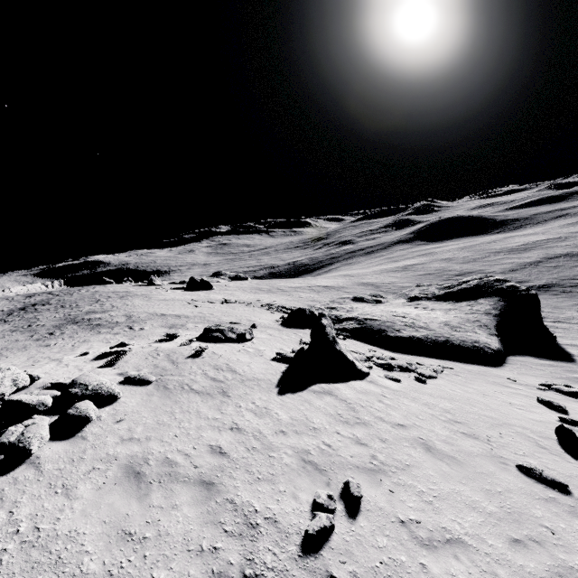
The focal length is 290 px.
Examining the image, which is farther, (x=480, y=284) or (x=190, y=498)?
(x=480, y=284)

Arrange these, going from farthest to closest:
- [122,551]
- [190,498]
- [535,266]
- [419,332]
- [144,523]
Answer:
[535,266] → [419,332] → [190,498] → [144,523] → [122,551]

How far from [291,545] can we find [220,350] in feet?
34.0

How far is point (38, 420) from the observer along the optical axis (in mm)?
7762

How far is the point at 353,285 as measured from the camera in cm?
6166

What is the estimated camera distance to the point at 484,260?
6812 cm

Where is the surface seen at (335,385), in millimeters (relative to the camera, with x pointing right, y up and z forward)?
(2083, -4308, 12945)

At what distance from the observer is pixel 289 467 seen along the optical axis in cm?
769

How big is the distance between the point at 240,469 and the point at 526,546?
21.2 feet

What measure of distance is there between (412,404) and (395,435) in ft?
10.3

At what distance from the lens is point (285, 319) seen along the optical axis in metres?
31.9

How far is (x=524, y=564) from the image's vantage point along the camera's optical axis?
574 cm

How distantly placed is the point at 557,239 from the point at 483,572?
3643 inches

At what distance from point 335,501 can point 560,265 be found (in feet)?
217

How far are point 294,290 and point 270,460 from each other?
166ft

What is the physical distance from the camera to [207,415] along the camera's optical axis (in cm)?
943

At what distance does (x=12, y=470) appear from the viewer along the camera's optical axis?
6.52 m

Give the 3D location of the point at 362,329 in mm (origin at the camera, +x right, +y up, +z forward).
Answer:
(6896, -3766, 27078)

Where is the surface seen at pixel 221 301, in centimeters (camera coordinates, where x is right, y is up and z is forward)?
(-1001, -181, 4300)

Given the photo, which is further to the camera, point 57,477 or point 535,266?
point 535,266

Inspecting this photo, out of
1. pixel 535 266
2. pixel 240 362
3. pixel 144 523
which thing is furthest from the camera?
pixel 535 266

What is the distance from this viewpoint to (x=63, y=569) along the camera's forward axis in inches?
188
